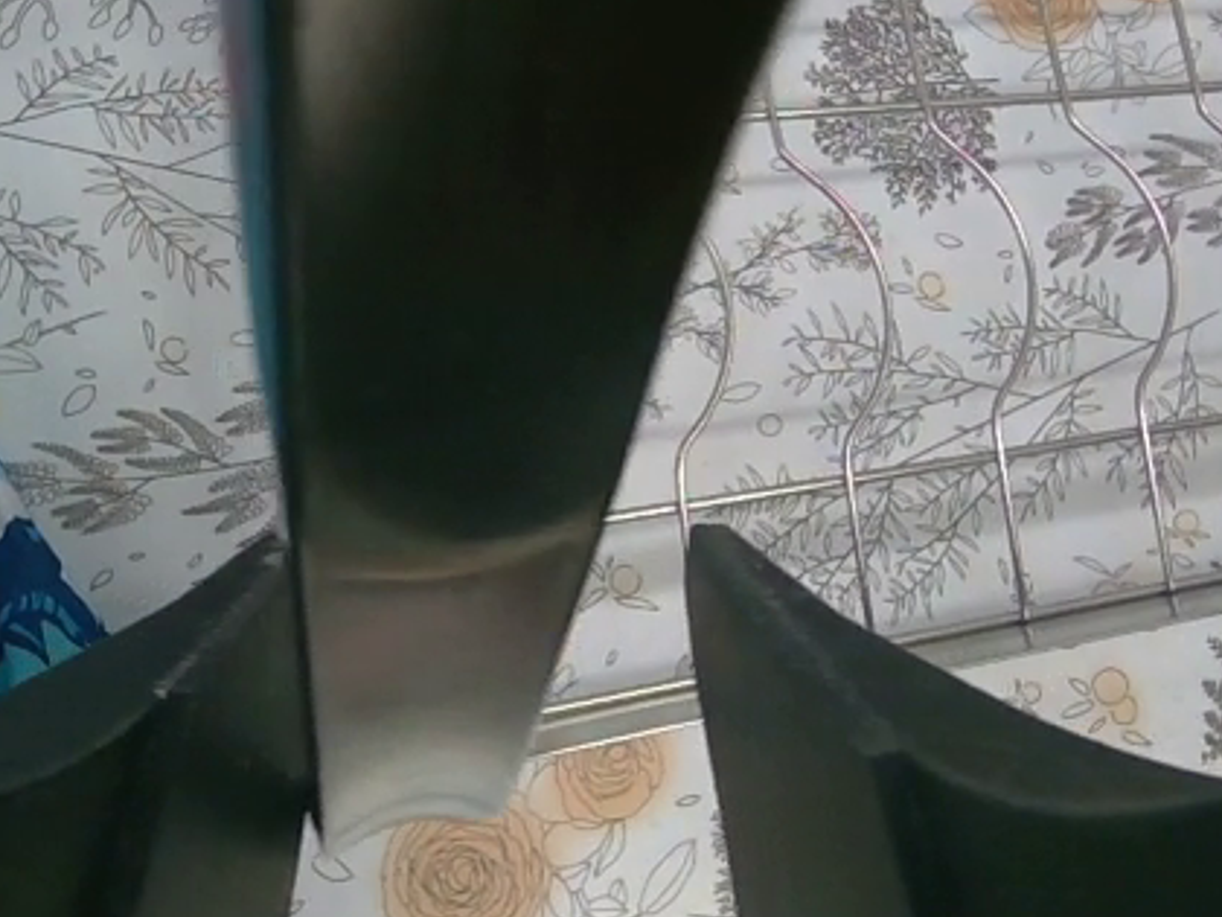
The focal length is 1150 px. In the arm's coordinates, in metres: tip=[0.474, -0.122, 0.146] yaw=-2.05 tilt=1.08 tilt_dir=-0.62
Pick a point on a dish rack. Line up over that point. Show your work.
Dish rack: pixel (1173, 152)
Going straight down, the gripper lands at: (387, 578)
Offset right in the image ≈ 0.227 m
Offset up in the image ≈ 0.126 m
Image right, in the arm's axes = (cos(yaw), sin(yaw)) = (cos(-2.05), sin(-2.05)) = (-0.461, -0.887)
Image up, in the arm's axes = (-sin(yaw), cos(yaw)) = (0.887, -0.461)
Move = offset right * image right + offset up * image up = 0.227 * (-0.461, -0.887) + 0.126 * (0.887, -0.461) = (0.007, -0.259) m
Target = tip + move = (0.474, -0.122) + (0.007, -0.259) = (0.481, -0.381) m
Length of the move = sqrt(0.007^2 + (-0.259)^2) = 0.259 m
Lined up to begin with (within 0.02 m)? 0.259 >= 0.02, so no
